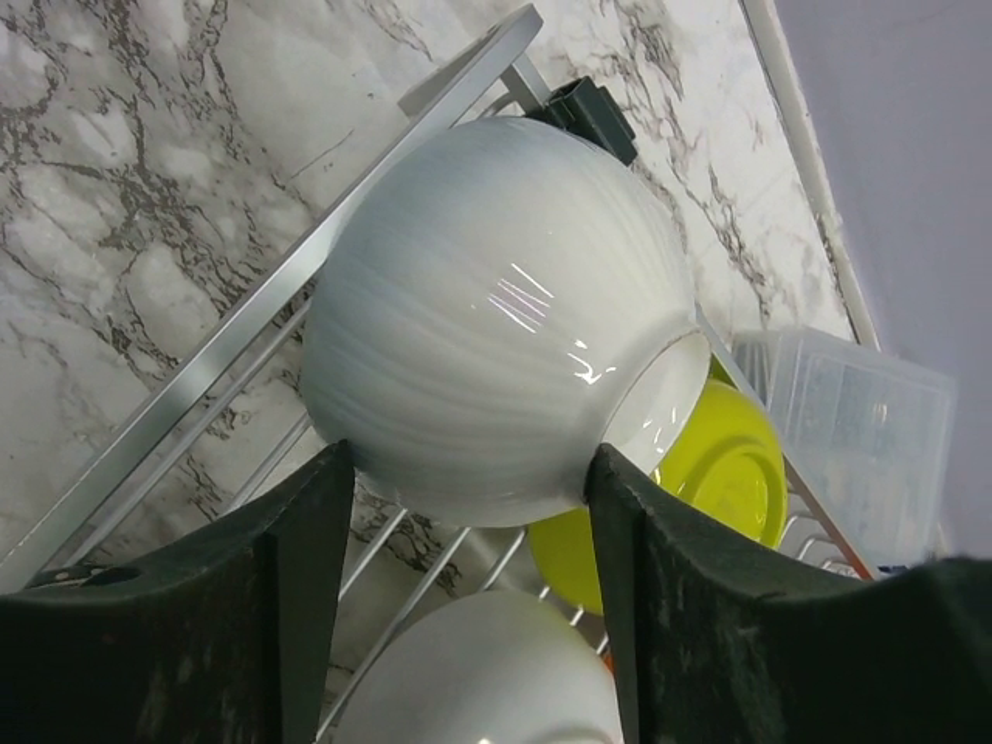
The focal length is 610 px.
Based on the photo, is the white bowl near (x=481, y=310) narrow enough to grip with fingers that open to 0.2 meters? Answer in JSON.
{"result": true}
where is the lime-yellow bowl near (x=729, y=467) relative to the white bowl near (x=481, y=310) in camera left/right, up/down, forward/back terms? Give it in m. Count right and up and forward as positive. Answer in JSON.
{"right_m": 0.087, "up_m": -0.047, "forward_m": 0.092}
